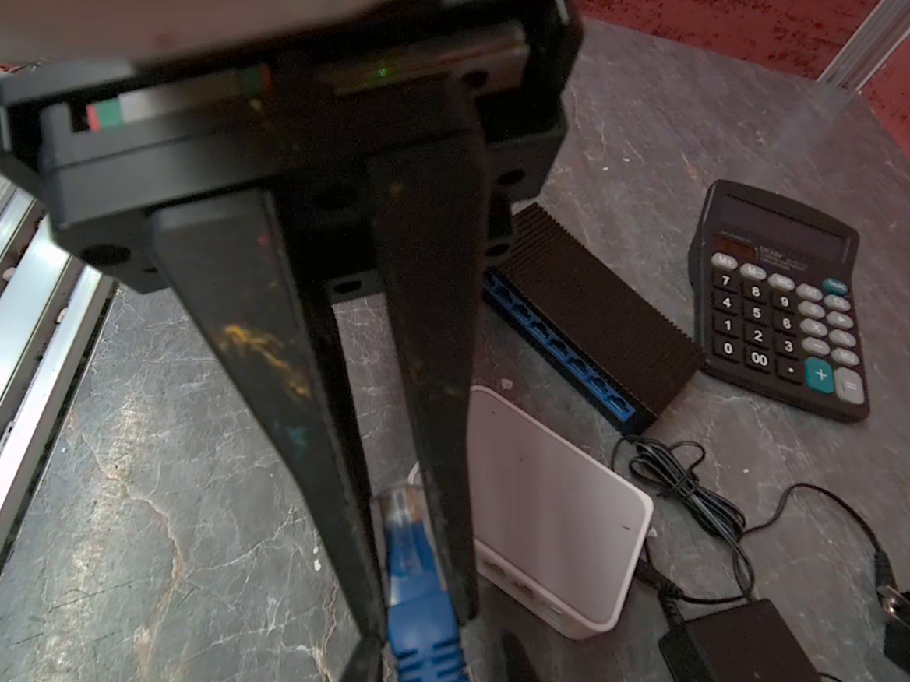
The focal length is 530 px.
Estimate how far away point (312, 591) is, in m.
0.22
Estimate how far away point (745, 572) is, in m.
0.27
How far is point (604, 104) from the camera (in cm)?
48.8
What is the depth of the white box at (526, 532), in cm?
24.5
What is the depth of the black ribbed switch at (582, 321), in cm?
33.1
